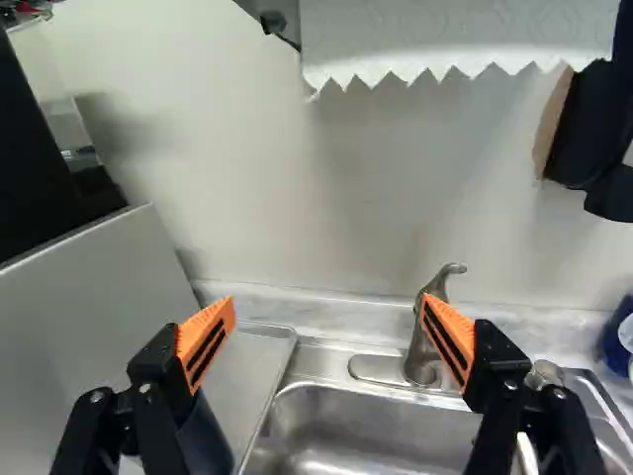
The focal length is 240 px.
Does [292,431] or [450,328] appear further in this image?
[292,431]

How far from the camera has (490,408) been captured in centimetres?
9.4

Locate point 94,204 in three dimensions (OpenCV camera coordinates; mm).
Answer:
(-354, -66, 357)

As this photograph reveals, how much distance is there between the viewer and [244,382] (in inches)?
17.93

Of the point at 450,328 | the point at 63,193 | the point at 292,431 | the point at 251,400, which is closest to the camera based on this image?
the point at 450,328

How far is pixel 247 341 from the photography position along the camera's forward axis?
1.772 ft

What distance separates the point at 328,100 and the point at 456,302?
433 mm

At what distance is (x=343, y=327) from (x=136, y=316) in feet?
1.273

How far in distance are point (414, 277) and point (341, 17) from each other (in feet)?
1.344

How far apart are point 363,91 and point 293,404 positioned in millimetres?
545

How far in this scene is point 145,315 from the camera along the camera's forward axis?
1.359 feet

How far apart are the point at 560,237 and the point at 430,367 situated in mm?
297

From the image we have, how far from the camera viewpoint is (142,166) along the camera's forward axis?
0.465 meters

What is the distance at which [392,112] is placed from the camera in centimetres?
33.8

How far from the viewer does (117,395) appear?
0.345ft

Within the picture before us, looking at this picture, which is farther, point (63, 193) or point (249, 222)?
point (249, 222)

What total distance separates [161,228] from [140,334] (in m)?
0.191

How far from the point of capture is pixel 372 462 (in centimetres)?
47.5

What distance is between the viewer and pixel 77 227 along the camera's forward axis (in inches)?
13.20

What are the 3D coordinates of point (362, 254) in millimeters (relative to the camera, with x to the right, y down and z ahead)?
(72, 15, 464)

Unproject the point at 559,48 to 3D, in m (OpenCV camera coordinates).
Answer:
(0.145, -0.123, 0.139)

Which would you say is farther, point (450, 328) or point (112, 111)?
point (112, 111)

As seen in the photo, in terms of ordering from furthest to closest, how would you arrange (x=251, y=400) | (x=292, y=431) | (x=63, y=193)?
(x=292, y=431) > (x=251, y=400) > (x=63, y=193)
